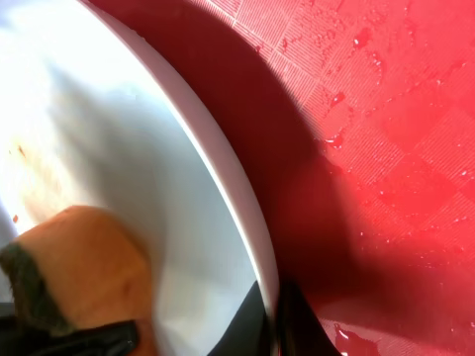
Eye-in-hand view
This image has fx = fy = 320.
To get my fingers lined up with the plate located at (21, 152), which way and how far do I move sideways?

left: 11.4 cm

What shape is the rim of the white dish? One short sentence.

The rim is a smooth, rounded curve.

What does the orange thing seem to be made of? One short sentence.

It seems to be made of soft sponge foam.

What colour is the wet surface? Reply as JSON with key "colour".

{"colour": "red"}

